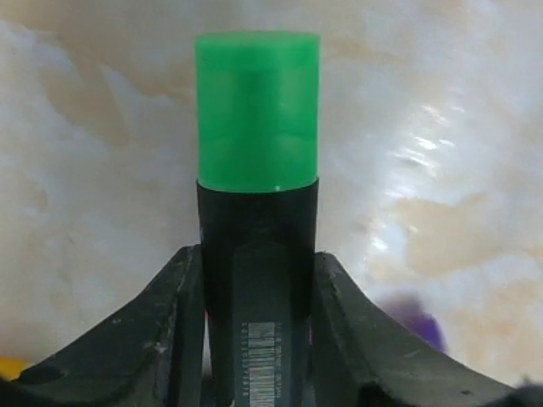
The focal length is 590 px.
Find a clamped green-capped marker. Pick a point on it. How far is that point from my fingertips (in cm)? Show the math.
Where the fingertips would meet: pixel (256, 269), depth ~ 14.9 cm
Clamped green-capped marker: pixel (257, 125), depth ~ 11.7 cm
Forward = object depth - fingertip depth = 11.7 - 14.9 = -3.2 cm
Right of the fingertips ~ 0.0 cm
Down from the fingertips ~ -3.3 cm
Distance = sqrt(forward**2 + right**2 + down**2) = sqrt((-3.2)**2 + 0.0**2 + (-3.3)**2) = 4.6 cm
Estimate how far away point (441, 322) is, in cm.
19.3
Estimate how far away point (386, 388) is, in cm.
6.6
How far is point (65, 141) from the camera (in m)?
0.16
